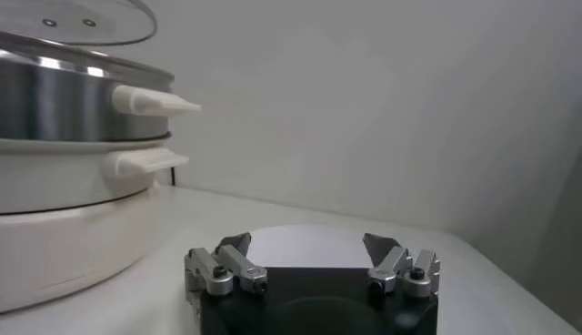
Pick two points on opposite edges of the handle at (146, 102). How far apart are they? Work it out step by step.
Real size ≈ 8.5 cm
Opposite edges: (112, 97), (197, 111)
Size in pixels = √((197 − 112)² + (111 − 97)²) = 86 px
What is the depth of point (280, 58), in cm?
61.0
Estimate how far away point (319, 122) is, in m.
0.628
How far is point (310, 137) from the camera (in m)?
0.634
